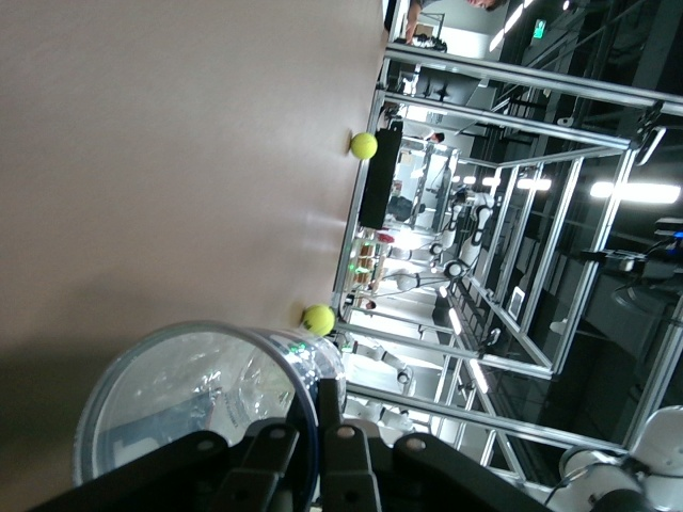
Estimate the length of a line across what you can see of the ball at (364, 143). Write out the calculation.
Real span ≈ 6.5 cm
Edge pixels: (364, 132), (364, 159)
Span in the image = 159 - 132 = 27 px
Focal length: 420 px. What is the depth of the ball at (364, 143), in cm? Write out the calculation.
Depth = focal length * real span / span in the image = 420 * 6.5 / 27 = 101.1 cm
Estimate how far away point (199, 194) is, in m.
0.260
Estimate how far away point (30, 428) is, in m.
0.159
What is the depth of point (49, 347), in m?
0.160
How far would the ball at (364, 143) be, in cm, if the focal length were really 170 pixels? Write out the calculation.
Depth = focal length * real span / span in the image = 170 * 6.5 / 27 = 40.9 cm
